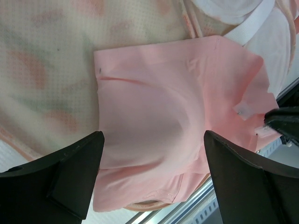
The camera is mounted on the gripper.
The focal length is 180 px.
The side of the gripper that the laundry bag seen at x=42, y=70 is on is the left.
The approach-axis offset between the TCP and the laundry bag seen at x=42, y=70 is 1.2in.
